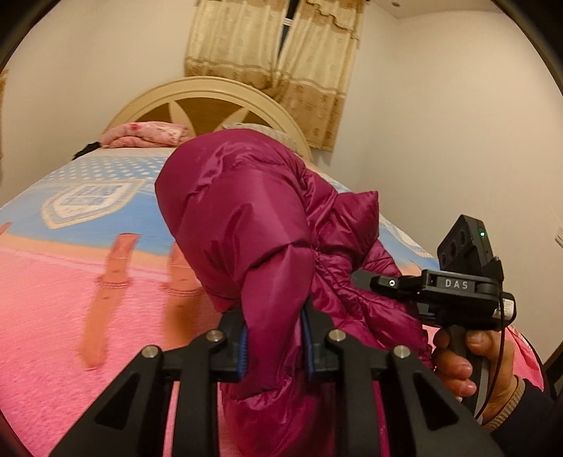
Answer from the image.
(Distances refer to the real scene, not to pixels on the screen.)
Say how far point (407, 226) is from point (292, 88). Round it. 5 ft
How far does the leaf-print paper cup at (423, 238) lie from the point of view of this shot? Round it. I don't see the leaf-print paper cup anywhere in the frame.
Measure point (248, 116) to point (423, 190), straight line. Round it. 5 ft
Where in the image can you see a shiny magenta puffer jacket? (253, 218)
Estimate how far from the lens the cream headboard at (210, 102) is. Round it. 5 ft
